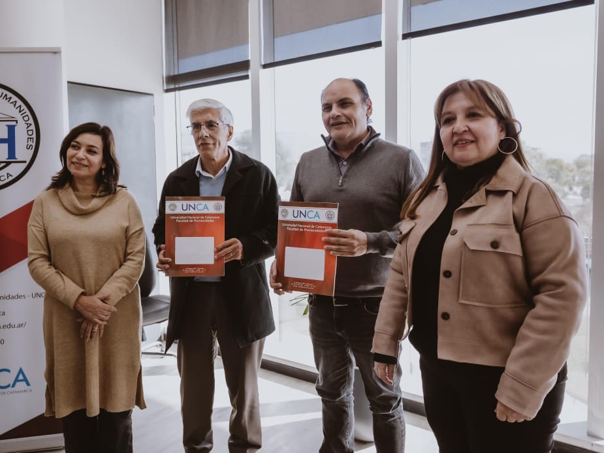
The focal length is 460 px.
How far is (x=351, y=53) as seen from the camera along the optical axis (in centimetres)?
302

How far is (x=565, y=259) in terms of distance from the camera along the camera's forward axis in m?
1.10

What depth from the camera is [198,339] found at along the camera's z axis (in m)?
2.09

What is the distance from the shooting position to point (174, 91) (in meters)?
4.16

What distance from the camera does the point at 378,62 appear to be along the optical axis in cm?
292

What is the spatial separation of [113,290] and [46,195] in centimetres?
49

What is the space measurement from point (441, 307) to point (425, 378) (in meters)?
0.28

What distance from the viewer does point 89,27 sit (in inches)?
143

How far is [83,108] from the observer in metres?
3.62

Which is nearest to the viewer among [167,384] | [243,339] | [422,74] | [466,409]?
[466,409]

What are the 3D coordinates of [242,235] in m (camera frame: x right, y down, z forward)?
(-0.27, 0.04, 2.06)

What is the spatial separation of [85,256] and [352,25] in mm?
2144

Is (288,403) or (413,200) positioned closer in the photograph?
(413,200)

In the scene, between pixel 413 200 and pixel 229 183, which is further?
pixel 229 183

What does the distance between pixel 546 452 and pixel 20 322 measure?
2.42 metres

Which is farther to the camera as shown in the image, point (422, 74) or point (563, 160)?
point (422, 74)

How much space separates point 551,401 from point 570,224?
0.45m

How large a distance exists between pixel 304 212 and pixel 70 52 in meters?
2.82

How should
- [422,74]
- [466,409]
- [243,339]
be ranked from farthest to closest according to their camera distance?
[422,74], [243,339], [466,409]

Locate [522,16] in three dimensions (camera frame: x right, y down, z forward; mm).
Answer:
(1130, -1075, 2353)

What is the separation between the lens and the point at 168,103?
4245 millimetres

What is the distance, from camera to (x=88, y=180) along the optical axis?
192 cm

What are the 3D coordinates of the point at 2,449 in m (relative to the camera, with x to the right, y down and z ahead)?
(-1.56, 1.16, 2.40)
